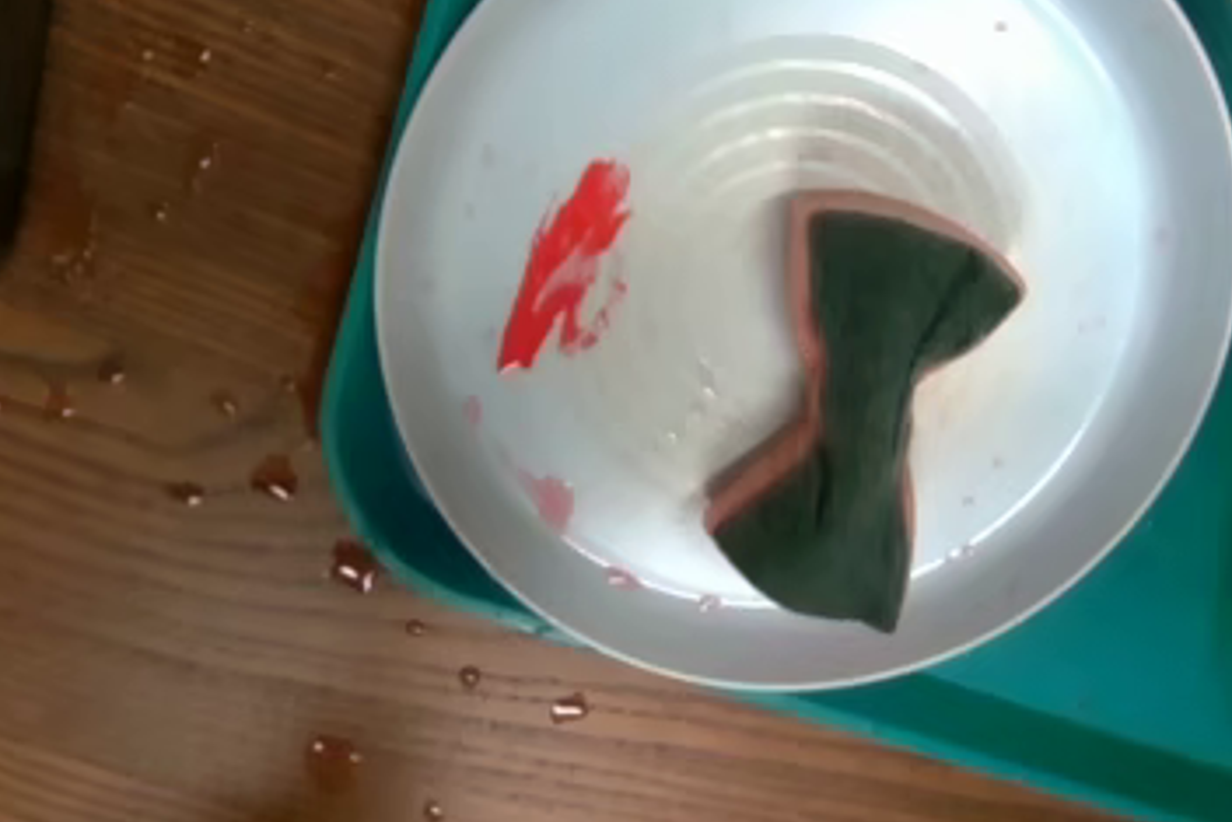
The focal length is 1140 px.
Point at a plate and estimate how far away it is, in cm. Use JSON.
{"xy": [789, 26], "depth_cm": 24.3}
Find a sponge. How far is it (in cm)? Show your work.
Position in the image: (904, 295)
Edge pixels: (805, 614), (917, 209)
Size in pixels = sqrt((917 - 805)^2 + (614 - 209)^2) = 420 px
Physical size: about 9.1 cm
Depth = focal length * physical size / size in pixels = 1140 * 9.1 / 420 = 24.7 cm
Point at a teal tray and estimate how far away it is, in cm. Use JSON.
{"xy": [1090, 708], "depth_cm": 30.6}
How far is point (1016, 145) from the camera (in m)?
0.251
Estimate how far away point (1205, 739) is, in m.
0.309
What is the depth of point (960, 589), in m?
0.284
